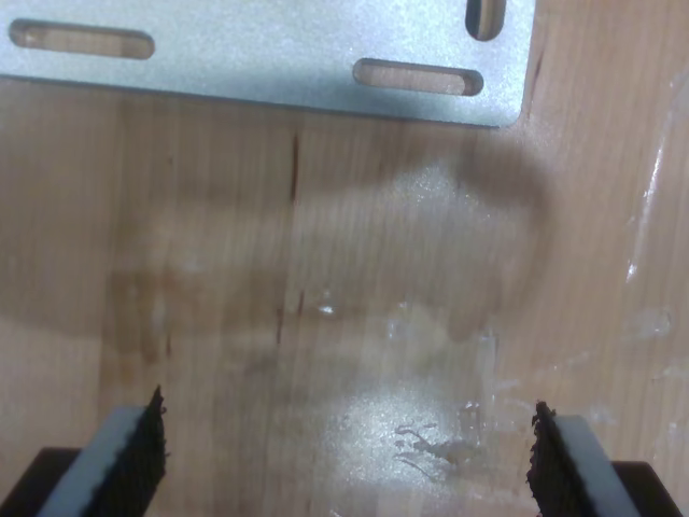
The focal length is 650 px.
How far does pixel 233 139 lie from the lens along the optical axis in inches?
6.28

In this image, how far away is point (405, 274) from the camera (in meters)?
0.171

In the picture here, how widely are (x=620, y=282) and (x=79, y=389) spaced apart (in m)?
0.145

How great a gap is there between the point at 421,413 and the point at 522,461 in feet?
0.108

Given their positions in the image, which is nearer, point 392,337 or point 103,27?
point 103,27

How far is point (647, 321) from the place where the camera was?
0.181m

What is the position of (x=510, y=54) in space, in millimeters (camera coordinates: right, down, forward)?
(38, -48, 157)

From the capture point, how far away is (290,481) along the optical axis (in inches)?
7.07

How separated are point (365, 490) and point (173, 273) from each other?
3.12 inches

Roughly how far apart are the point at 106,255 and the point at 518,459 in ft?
0.405

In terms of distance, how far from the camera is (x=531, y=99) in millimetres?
165

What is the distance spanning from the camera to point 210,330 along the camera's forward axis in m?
0.169

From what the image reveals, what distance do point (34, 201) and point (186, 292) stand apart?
0.136 ft

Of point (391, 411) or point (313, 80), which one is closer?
point (313, 80)

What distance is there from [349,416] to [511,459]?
0.048 m

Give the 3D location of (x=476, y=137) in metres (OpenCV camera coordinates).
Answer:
(0.031, -0.030, 0.165)

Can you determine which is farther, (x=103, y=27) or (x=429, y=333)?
(x=429, y=333)

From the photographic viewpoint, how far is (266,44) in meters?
0.152

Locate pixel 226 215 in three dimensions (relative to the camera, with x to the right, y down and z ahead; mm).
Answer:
(-31, -10, 163)

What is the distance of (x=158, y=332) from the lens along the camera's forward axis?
168 mm

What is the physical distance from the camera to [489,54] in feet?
0.515
